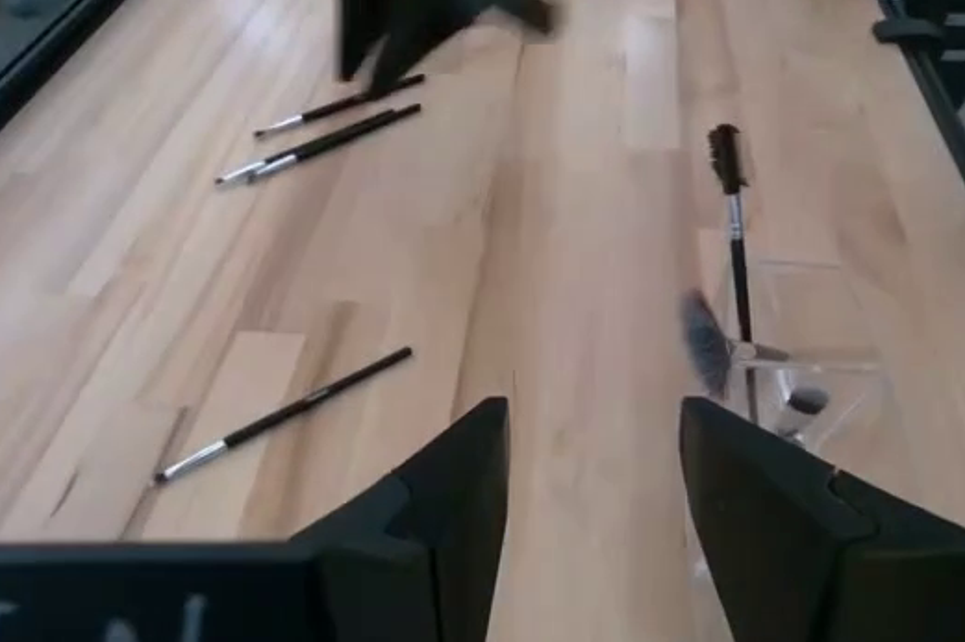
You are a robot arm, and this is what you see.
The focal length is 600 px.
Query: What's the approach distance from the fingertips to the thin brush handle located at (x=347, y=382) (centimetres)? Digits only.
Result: 20.4
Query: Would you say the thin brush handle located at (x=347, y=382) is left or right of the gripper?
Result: left
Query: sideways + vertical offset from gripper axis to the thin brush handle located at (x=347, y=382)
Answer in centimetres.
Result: left by 12.0, down by 8.8
